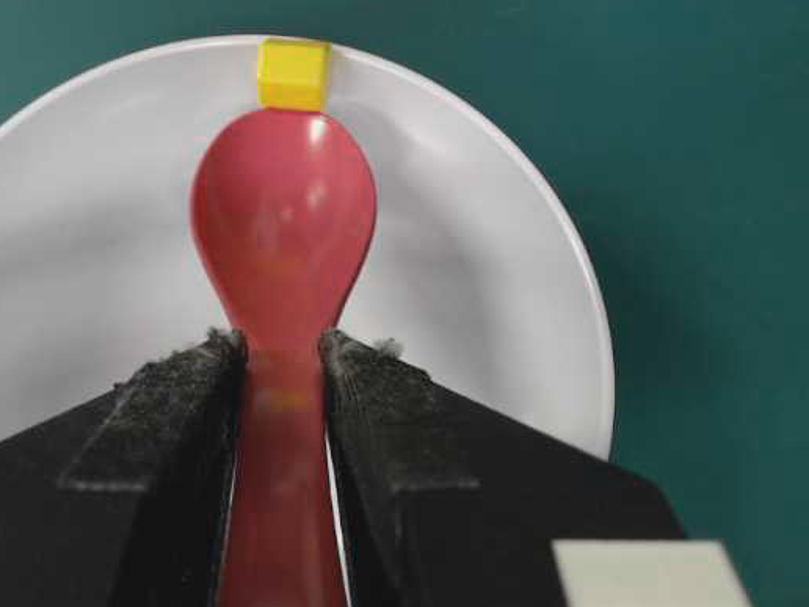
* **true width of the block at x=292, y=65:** 14 mm
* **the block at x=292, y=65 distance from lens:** 206 mm
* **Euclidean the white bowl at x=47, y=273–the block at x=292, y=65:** 86 mm
